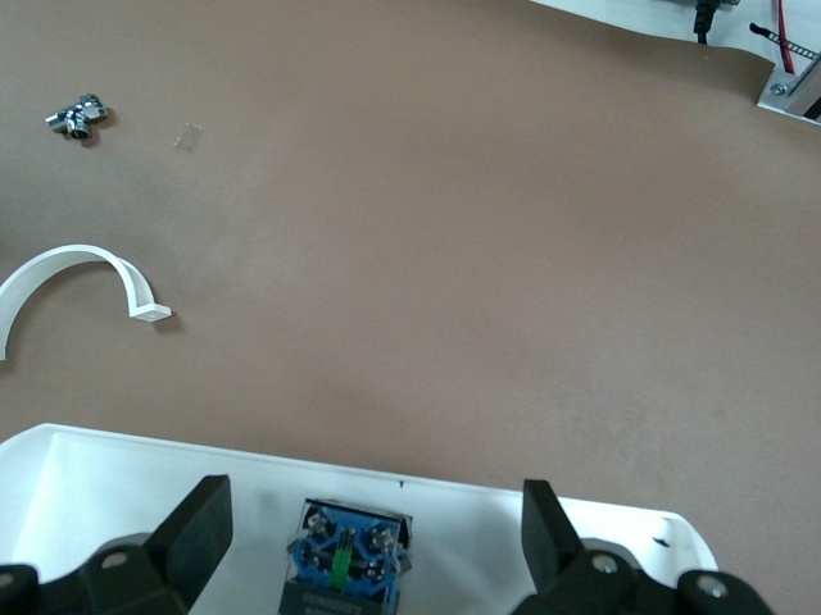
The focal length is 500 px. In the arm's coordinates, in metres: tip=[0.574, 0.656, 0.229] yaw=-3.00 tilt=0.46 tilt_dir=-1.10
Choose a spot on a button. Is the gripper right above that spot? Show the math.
Button: at (345, 561)
Going straight down, the gripper lands at: (391, 488)
Error right in the image ~ -0.011 m
Error up in the image ~ -0.022 m
Image right, in the arm's axes = (cos(yaw), sin(yaw)) = (cos(-3.00), sin(-3.00)) = (-0.990, -0.141)
Image up, in the arm's axes = (-sin(yaw), cos(yaw)) = (0.141, -0.990)
Move = error right * image right + error up * image up = -0.011 * (-0.990, -0.141) + (-0.022) * (0.141, -0.990) = (0.008, 0.023) m
New position = tip + move = (0.574, 0.656) + (0.008, 0.023) = (0.582, 0.679) m
Length of the move = sqrt(0.008**2 + 0.023**2) = 0.024 m
Lined up (within 0.02 m)? 0.024 >= 0.02, so no
